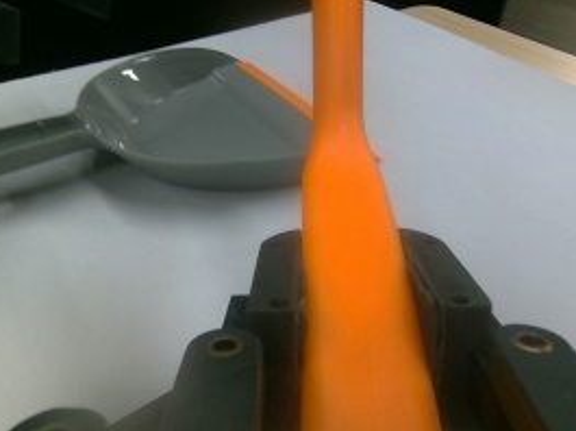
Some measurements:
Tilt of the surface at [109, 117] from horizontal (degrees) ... 56°
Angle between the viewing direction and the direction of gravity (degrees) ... 50°
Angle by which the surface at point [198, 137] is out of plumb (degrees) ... 89°
